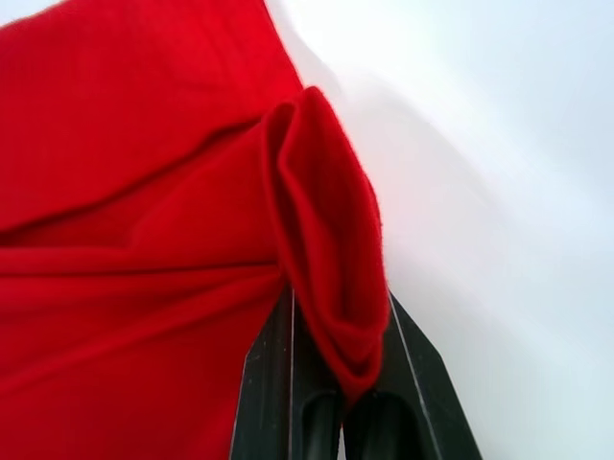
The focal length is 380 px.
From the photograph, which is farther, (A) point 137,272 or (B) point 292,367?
(A) point 137,272

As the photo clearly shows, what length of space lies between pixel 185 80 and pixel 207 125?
1.7cm

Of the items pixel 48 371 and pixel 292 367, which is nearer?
pixel 292 367

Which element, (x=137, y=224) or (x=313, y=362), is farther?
(x=137, y=224)

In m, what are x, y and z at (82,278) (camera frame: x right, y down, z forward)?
(-0.066, 0.015, 0.109)

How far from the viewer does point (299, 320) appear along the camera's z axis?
0.219ft

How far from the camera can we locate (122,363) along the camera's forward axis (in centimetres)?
10.3

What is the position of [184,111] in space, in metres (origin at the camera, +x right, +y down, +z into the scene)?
(-0.037, -0.035, 0.113)

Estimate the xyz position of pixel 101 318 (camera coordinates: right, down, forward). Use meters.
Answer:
(-0.059, 0.026, 0.106)

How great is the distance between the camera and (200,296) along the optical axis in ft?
0.329

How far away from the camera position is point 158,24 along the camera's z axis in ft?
0.386

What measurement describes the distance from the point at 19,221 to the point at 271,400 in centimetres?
10.9

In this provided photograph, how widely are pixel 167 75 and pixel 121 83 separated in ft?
0.057

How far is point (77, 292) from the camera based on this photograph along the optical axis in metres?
0.108

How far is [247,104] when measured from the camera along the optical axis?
0.352 ft

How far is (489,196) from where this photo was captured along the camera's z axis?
0.105m

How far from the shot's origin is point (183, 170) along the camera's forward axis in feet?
0.368

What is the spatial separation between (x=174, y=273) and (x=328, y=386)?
0.059 m

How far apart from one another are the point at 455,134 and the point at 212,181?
7.2 cm

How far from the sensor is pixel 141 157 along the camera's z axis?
114 mm

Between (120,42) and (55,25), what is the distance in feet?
0.084
